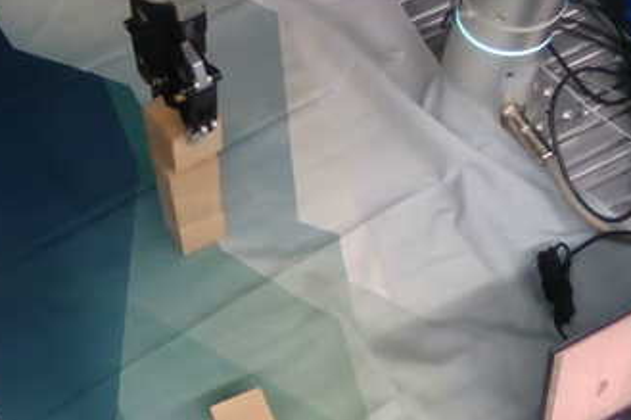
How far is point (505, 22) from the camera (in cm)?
103.5
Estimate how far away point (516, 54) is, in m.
1.081
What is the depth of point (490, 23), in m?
1.047
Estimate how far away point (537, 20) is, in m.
1.033
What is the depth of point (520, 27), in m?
1.040
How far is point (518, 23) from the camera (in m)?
1.034
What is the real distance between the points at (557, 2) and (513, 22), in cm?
5.4
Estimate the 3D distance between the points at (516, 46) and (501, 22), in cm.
4.7
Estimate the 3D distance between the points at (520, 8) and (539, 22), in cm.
4.0
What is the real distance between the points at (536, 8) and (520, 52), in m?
0.075
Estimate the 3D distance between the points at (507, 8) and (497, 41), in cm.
5.3
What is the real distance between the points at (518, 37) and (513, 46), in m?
0.017
